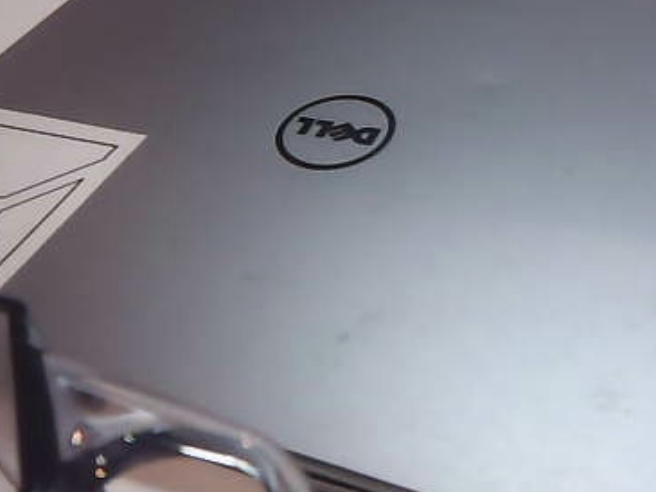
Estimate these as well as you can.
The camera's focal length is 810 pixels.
[request] How far is the surface at column 24, row 189 located from the surface at column 331, row 81? Measure in centimetres. Round it. Just the number.
[reply] 11
[request] Distance from the surface at column 464, row 63 to the surface at column 114, row 18? Measure in centimetres. Round it. Just the number.
[reply] 16
[request] How far into the scene is the surface at column 331, row 81, counting from the camera? Measure in centimetres. Round it. Just the number.
[reply] 29
